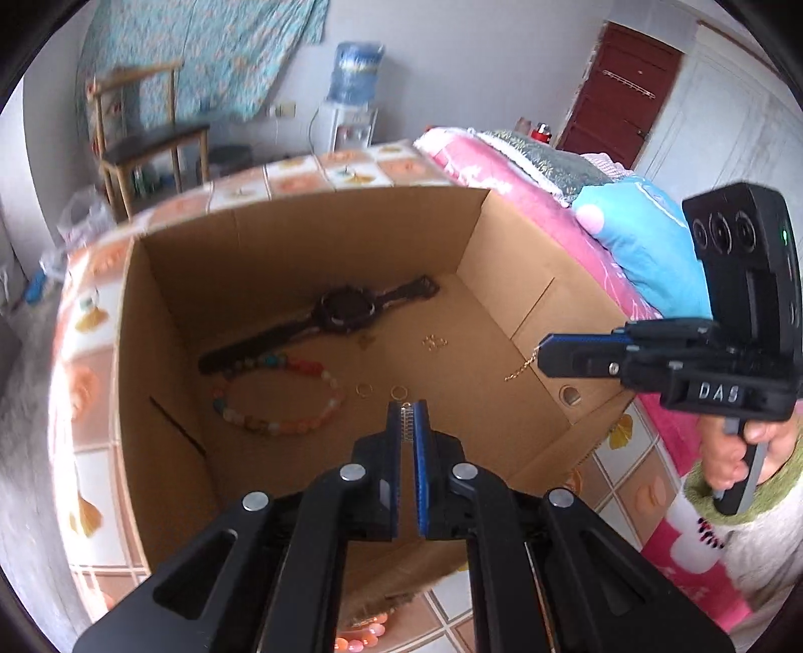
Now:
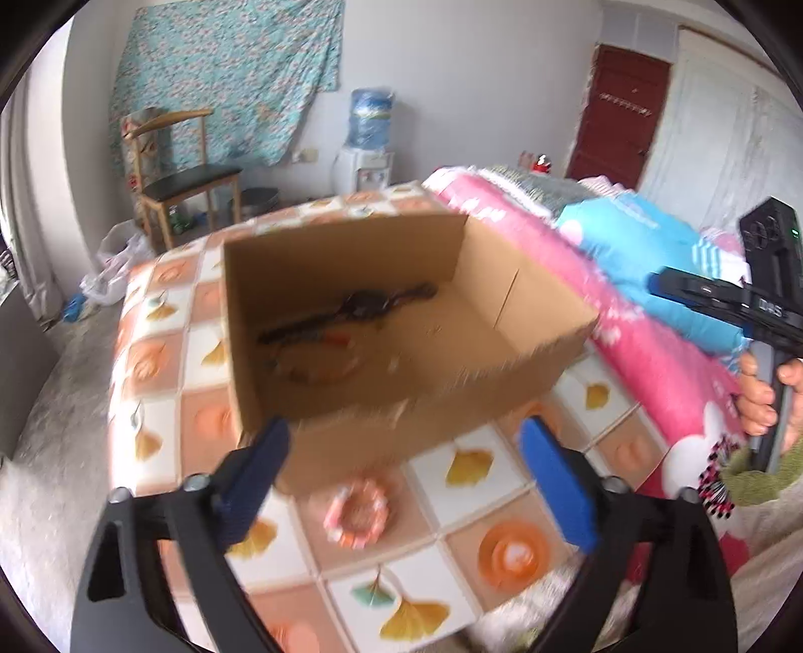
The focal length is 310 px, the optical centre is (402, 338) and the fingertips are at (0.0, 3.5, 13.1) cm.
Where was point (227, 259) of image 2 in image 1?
[135, 262]
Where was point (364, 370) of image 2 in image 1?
[345, 413]
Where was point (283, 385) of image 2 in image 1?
[239, 438]
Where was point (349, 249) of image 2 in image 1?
[324, 233]
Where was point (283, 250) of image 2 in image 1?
[233, 235]
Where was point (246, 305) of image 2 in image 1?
[178, 316]
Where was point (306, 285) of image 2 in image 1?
[263, 284]
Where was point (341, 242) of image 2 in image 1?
[314, 220]
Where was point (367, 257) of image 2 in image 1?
[349, 244]
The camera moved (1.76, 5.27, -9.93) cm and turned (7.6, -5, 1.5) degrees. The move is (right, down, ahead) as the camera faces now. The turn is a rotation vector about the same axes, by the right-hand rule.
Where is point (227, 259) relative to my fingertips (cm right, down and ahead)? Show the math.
In image 1: (135, 262)
Lens distortion: large, but it has little effect on this depth
With the camera's turn undone = (135, 262) rotated by (-7.6, 5, -1.5) degrees = (183, 314)
Parallax in y = 314 - 259 = 55 px
Pixels from centre = 314 - 338 = -24 px
Depth = (focal length * move down - pixels from centre * move ahead) / parallax = (310 * 5.27 - (-24) * (-9.93)) / 55 = (1633.7 - 238.32) / 55 = 1395.38 / 55 = 25.4 cm
Right of the camera: about -16.6 cm
Down from the camera: about -7.5 cm
Offset = (right, down, depth) - fingertips = (-16.6, -7.5, 25.4) - (0.0, 3.5, 13.1) = (-16.6, -11.0, 12.3) cm
Would closing now pinch that exact spot? no
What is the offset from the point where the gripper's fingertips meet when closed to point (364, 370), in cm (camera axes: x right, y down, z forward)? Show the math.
In image 1: (345, 413)
Lens distortion: small
With the camera's turn undone = (345, 413) rotated by (-7.6, 5, -1.5) degrees = (373, 458)
Parallax in y = 458 - 370 = 88 px
Pixels from centre = 458 - 338 = 120 px
Depth = (focal length * move down - pixels from centre * move ahead) / parallax = (310 * 5.27 - 120 * (-9.93)) / 88 = (1633.7 - (-1191.6)) / 88 = 2825.3 / 88 = 32.1 cm
Right of the camera = (x - centre x) * depth / focal length = (364 - 402) * 32.1 / 310 = -3.9 cm
Down from the camera = (y - centre y) * depth / focal length = (370 - 338) * 32.1 / 310 = 3.3 cm
Offset = (right, down, depth) - fingertips = (-3.9, 3.3, 32.1) - (0.0, 3.5, 13.1) = (-3.9, -0.2, 19.0) cm
Would closing now pinch that exact spot? no
